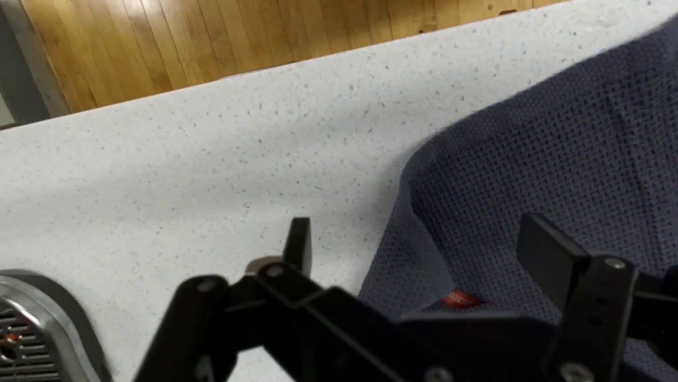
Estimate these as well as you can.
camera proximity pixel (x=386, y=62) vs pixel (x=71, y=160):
pixel (x=386, y=62)
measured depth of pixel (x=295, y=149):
28.1 cm
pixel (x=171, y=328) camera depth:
8.9 cm
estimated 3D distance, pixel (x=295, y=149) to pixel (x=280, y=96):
3.9 cm
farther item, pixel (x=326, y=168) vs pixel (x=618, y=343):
pixel (x=326, y=168)
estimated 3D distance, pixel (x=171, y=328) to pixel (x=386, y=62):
20.5 cm
